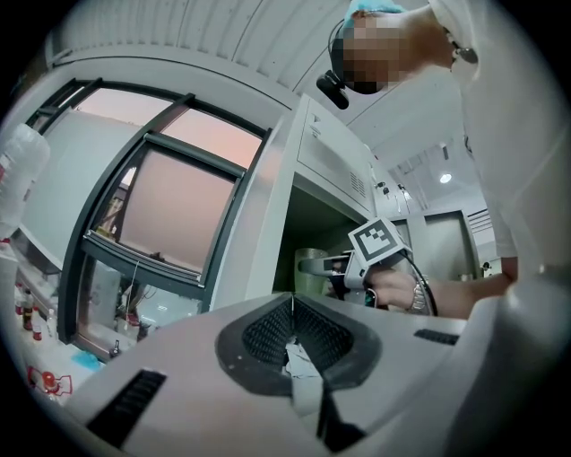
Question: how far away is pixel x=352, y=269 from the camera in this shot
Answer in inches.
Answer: 7.6

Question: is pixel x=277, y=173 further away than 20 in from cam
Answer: No

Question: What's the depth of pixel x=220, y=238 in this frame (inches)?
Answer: 29.8

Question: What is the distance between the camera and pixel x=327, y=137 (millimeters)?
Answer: 345

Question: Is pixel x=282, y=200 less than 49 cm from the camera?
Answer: Yes

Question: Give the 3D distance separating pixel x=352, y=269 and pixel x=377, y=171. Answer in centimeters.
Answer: 55.8

